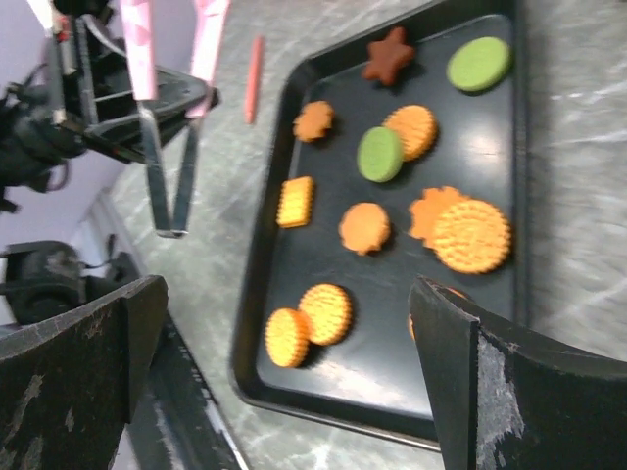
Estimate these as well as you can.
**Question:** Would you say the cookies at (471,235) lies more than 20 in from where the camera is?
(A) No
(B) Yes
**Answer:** (A) No

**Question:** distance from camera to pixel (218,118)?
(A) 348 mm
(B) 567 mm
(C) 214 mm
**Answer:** (B) 567 mm

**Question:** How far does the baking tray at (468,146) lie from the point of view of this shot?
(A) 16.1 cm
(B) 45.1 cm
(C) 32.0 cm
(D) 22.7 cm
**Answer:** (C) 32.0 cm

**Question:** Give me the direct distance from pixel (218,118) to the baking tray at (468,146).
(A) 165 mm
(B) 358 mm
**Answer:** (B) 358 mm

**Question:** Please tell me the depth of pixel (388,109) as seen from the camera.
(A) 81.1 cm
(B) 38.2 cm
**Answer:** (B) 38.2 cm

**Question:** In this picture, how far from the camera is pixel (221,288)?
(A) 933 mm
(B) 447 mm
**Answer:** (B) 447 mm

